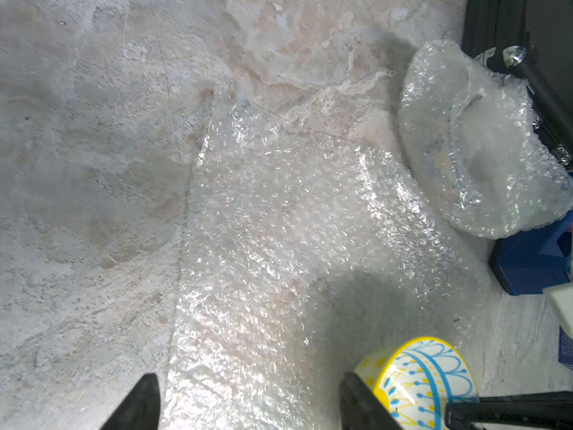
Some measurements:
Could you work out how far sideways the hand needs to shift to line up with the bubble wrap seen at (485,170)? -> 19.4 cm to the right to line up with the bubble wrap seen at (485,170).
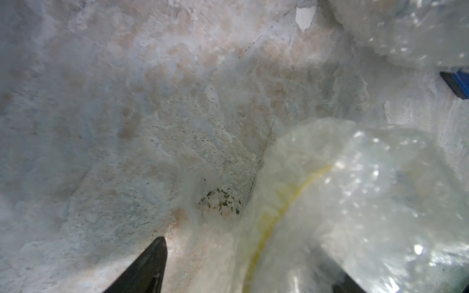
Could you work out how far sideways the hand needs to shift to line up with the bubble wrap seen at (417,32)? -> 8.2 cm to the right to line up with the bubble wrap seen at (417,32).
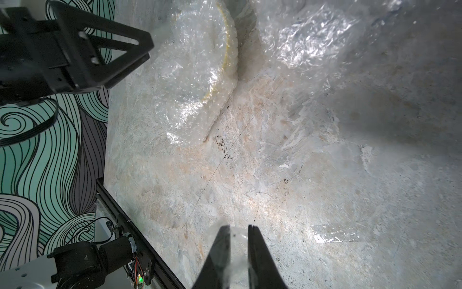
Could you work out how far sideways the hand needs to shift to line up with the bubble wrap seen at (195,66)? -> 6.1 cm to the left to line up with the bubble wrap seen at (195,66).
